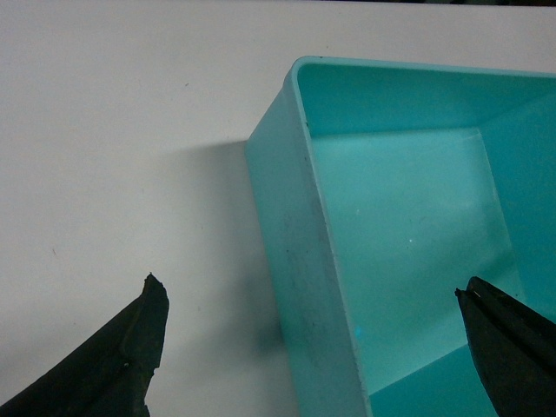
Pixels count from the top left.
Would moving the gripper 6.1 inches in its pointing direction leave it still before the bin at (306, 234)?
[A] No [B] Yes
[A]
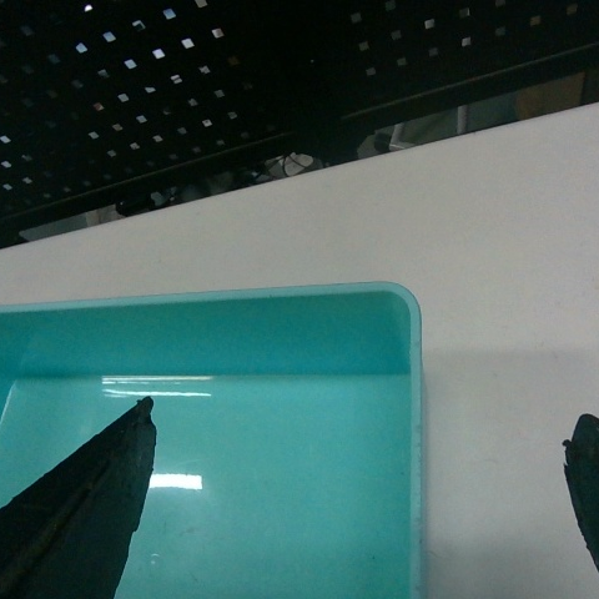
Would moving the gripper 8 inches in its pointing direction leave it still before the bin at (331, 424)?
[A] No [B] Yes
[A]
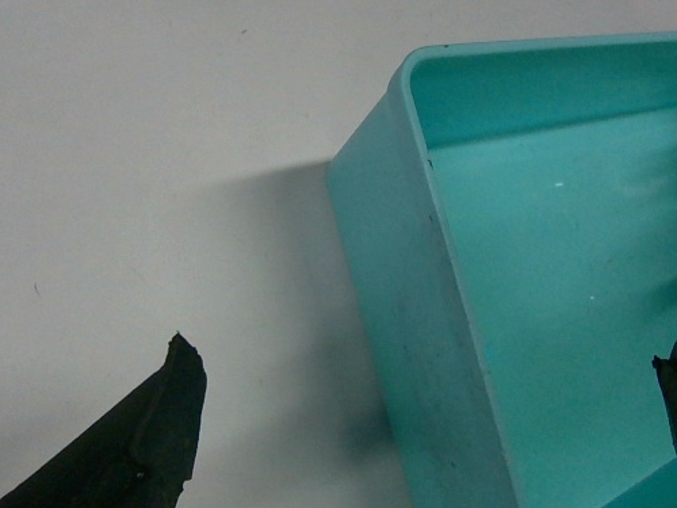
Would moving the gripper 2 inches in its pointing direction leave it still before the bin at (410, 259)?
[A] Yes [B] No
[A]
